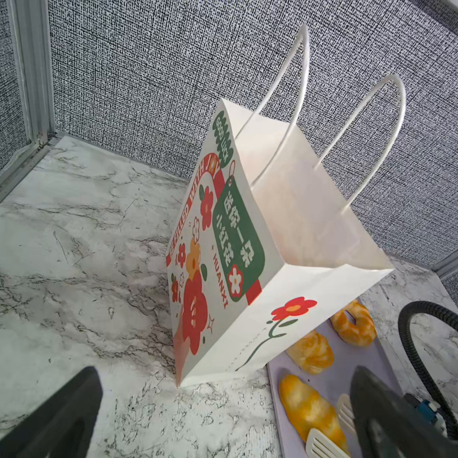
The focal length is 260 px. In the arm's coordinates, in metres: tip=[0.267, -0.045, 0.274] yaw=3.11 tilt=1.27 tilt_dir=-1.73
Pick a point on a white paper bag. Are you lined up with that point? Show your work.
White paper bag: pixel (274, 255)
Spot straight below the gripper: (124, 457)
Error right in the image ≈ 0.044 m
Error up in the image ≈ 0.077 m
Image right, in the arm's axes = (cos(yaw), sin(yaw)) = (cos(3.11), sin(3.11)) = (-1.000, 0.032)
Image up, in the arm's axes = (-sin(yaw), cos(yaw)) = (-0.032, -1.000)
Move = error right * image right + error up * image up = 0.044 * (-1.000, 0.032) + 0.077 * (-0.032, -1.000) = (-0.046, -0.076) m
Goal = tip + move = (0.267, -0.045) + (-0.046, -0.076) = (0.221, -0.121) m
Distance to move = sqrt((-0.046)^2 + (-0.076)^2) = 0.089 m
Lined up (within 0.02 m)? 0.089 >= 0.02, so no
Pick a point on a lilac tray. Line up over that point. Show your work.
Lilac tray: pixel (330, 382)
Spot straight below the gripper: (124, 457)
Error right in the image ≈ 0.303 m
Error up in the image ≈ 0.099 m
Image right, in the arm's axes = (cos(yaw), sin(yaw)) = (cos(3.11), sin(3.11)) = (-1.000, 0.032)
Image up, in the arm's axes = (-sin(yaw), cos(yaw)) = (-0.032, -1.000)
Move = error right * image right + error up * image up = 0.303 * (-1.000, 0.032) + 0.099 * (-0.032, -1.000) = (-0.306, -0.089) m
Goal = tip + move = (0.267, -0.045) + (-0.306, -0.089) = (-0.039, -0.134) m
Distance to move = sqrt((-0.306)^2 + (-0.089)^2) = 0.319 m
Lined up before moving (within 0.02 m)? 0.319 >= 0.02, so no
